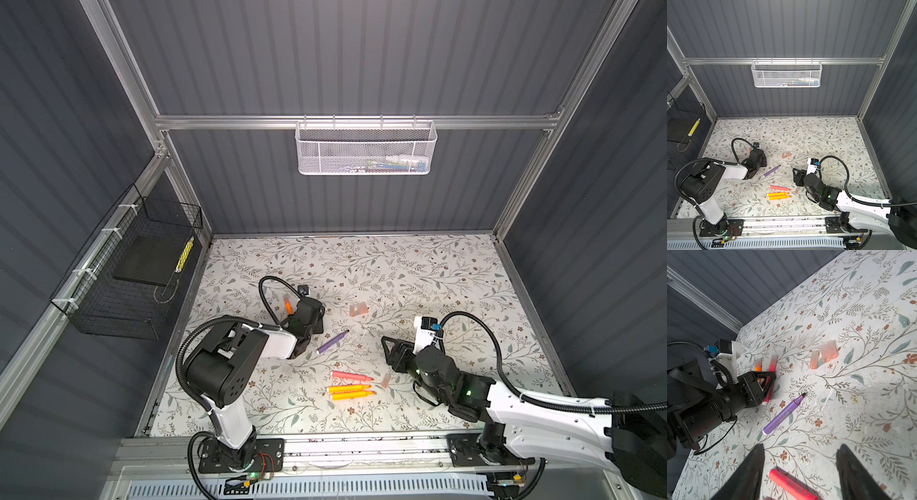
Q: how far away is the uncapped pink pen at column 792, row 485 from the camera in this shot
A: Around 0.21 metres.
Q: Estimate the left/right move needed to align the gripper with the uncapped pink pen at column 792, row 485.
A: Roughly 0.01 metres left.
